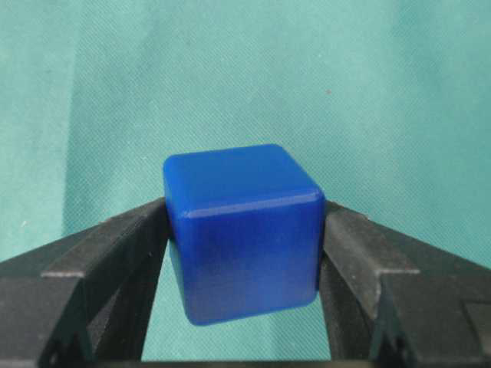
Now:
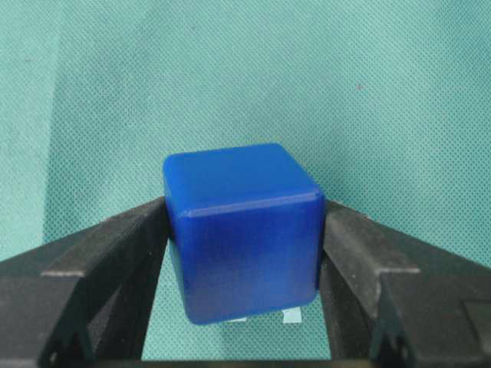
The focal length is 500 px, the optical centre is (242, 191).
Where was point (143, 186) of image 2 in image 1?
[147, 177]
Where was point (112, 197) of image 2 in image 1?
[121, 186]
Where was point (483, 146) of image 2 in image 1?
[431, 141]
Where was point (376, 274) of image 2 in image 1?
on the gripper
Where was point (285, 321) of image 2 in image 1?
hidden
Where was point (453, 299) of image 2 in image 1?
on the gripper
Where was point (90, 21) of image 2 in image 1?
[101, 38]
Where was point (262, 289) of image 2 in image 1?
moved
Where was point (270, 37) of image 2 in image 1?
[253, 51]
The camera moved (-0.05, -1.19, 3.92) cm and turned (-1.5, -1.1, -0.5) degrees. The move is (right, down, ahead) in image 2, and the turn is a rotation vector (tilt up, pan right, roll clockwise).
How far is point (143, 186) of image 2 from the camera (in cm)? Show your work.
In image 1: (147, 177)
Lens distortion: small
With the camera's turn undone = (147, 177) rotated by (1.5, 1.1, 0.5) degrees = (157, 163)
Disparity in y = 163 − 186 = -23 px
Pixels from centre = 163 − 191 = -28 px
Depth = (focal length × move down − pixels from centre × move ahead) / disparity = (500 × (-1.19) − (-28) × 3.92) / (-23) = (-595 − (-109.76)) / (-23) = -485.24 / (-23) = 21.1 cm
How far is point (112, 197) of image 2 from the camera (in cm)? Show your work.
In image 1: (121, 186)
Lens distortion: small
With the camera's turn undone = (121, 186) rotated by (1.5, 1.1, 0.5) degrees = (131, 172)
Disparity in y = 172 − 197 = -25 px
Pixels from centre = 172 − 191 = -19 px
Depth = (focal length × move down − pixels from centre × move ahead) / disparity = (500 × (-1.19) − (-19) × 3.92) / (-25) = (-595 − (-74.48)) / (-25) = -520.52 / (-25) = 20.8 cm
